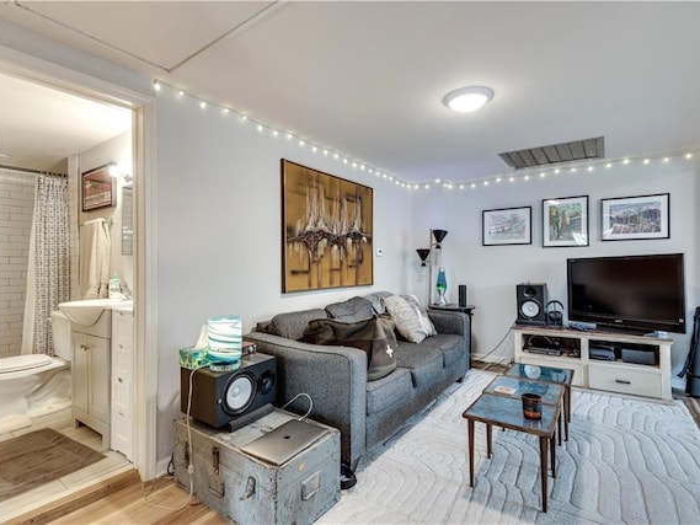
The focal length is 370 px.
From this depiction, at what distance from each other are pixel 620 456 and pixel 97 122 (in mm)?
4225

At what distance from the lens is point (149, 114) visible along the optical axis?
2.11 metres

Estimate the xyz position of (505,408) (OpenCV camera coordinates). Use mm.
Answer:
(850, 804, 2039)

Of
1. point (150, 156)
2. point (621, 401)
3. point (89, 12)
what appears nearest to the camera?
point (89, 12)

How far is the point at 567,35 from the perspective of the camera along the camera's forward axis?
1.74 m

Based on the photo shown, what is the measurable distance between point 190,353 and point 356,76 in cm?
180

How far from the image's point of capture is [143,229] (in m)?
2.08

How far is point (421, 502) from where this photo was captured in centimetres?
187

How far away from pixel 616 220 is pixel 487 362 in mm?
2061

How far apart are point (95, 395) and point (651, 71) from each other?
3.99 meters

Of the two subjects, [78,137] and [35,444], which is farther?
[78,137]

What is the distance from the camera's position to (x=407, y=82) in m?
2.18

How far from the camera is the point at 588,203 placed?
3.96 metres

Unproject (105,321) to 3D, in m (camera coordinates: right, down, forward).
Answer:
(-1.63, 0.39, 2.45)

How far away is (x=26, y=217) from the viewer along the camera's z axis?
3.89 metres

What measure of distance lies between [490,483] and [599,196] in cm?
327

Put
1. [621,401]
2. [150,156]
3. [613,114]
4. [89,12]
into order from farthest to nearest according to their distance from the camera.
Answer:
[621,401], [613,114], [150,156], [89,12]

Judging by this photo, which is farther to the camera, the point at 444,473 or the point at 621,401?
the point at 621,401

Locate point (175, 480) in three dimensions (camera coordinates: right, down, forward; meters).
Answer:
(-0.97, 1.21, 2.06)

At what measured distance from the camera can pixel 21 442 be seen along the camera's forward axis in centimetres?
249

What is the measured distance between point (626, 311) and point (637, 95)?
6.83 feet

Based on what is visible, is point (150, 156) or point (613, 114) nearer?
point (150, 156)

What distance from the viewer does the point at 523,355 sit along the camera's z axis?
3810 millimetres
